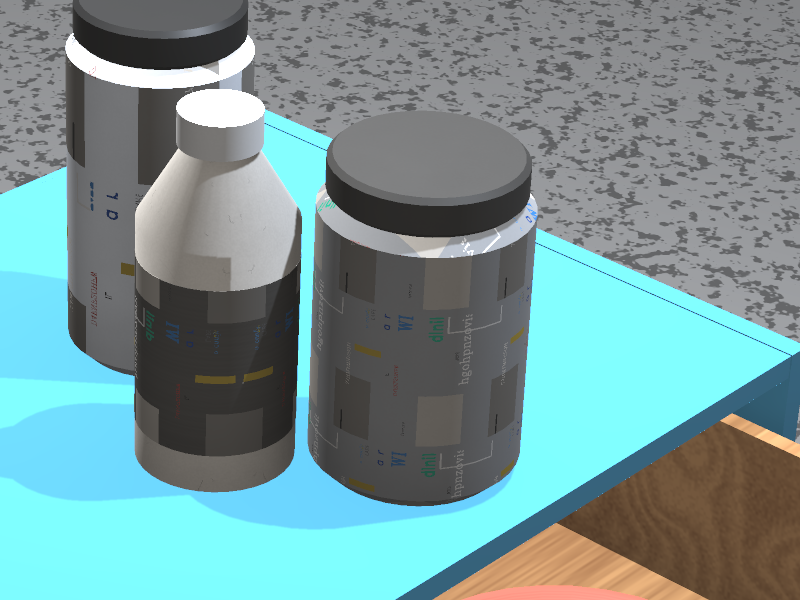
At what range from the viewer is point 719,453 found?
3.957 feet

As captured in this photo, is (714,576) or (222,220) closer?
(222,220)

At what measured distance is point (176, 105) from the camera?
1.09 metres

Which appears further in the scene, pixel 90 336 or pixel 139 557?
pixel 90 336

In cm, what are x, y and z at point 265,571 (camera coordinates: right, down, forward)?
(-4.6, 9.2, 104.0)

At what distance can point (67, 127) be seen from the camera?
111.8 cm

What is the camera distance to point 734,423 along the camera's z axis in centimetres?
119.8

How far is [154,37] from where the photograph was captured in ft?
3.53

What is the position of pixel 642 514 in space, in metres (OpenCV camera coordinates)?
(0.099, 0.087, 1.247)

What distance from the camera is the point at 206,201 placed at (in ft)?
3.40

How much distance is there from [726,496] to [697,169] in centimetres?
146.5

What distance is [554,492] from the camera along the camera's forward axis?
1.09 meters

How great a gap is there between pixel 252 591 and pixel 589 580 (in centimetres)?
25.2

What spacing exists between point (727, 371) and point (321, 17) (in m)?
1.77

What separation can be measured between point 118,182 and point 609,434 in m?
0.20

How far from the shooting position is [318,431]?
3.551ft

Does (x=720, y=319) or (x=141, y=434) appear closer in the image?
(x=141, y=434)
